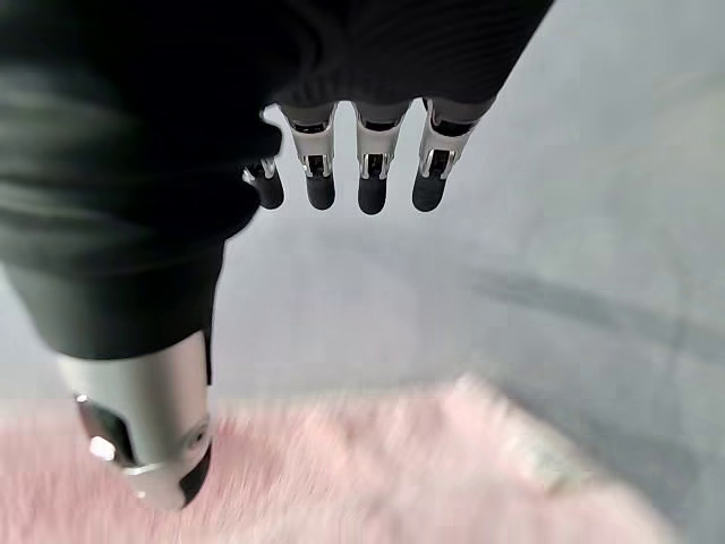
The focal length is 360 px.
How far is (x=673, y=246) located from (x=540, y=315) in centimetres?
17.8

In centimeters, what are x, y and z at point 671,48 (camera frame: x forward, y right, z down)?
(35.5, 32.9, -24.3)

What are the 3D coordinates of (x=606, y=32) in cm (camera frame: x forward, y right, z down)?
(32.9, 24.2, -23.7)

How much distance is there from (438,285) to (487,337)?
0.207ft

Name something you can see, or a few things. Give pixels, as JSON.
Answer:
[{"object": "towel", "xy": [374, 476]}]

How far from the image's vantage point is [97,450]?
0.230 ft

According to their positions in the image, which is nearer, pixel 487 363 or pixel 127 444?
pixel 127 444

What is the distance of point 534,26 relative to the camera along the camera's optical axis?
7.1 centimetres

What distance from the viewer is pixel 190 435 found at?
7.4 cm

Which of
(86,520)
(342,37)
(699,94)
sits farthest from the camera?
(699,94)

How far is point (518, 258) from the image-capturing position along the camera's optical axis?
30.6 centimetres

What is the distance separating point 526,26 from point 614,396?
1.253 ft

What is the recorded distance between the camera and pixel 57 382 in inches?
8.50

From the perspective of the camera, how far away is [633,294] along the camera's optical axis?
34.5cm

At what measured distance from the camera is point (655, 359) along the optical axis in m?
0.355

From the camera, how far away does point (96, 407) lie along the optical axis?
0.201ft

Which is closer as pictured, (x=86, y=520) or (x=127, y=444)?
(x=127, y=444)
